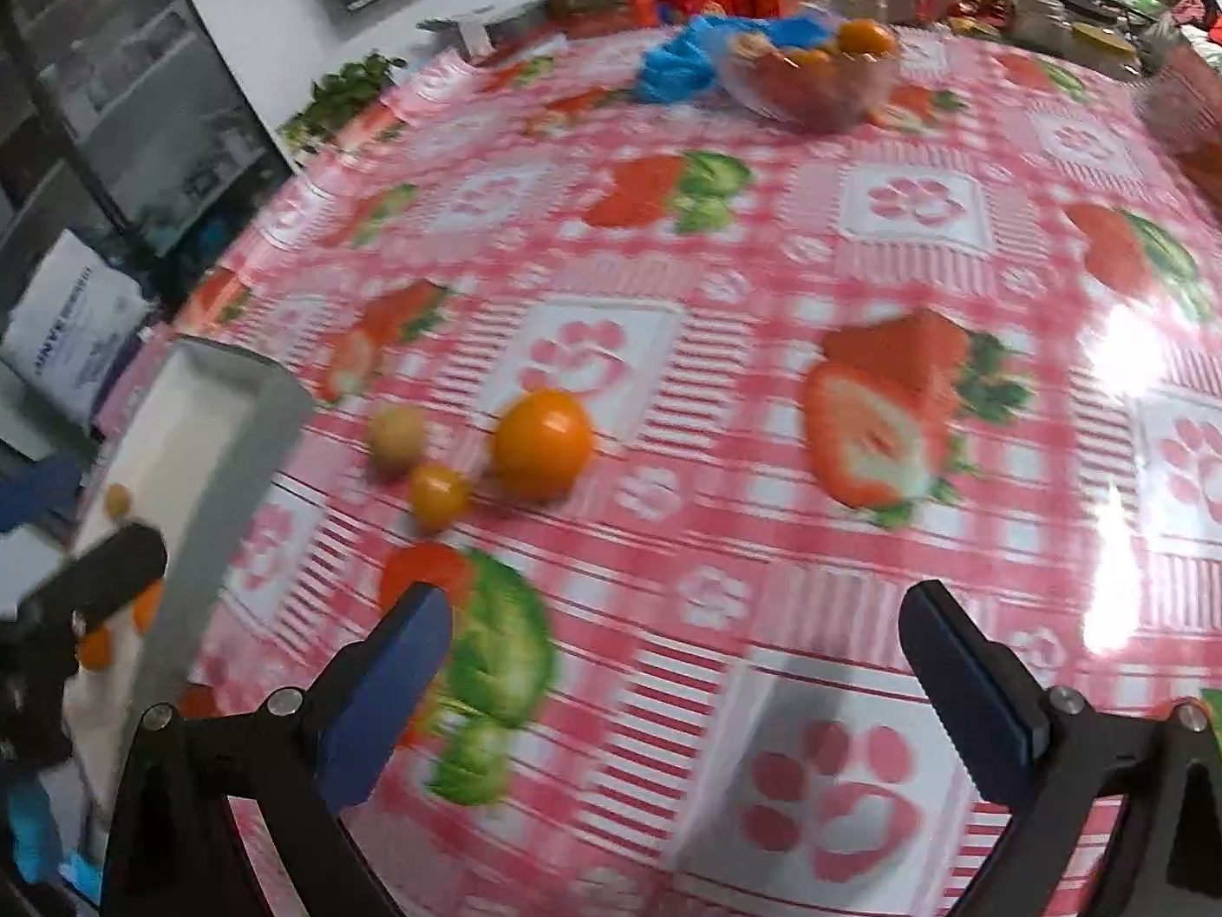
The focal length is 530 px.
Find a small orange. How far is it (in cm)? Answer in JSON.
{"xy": [545, 435], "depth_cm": 15.7}
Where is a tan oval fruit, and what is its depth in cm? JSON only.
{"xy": [395, 427], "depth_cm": 18.5}
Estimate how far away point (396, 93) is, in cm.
43.9
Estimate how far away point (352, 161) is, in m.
0.410
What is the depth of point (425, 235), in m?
0.300
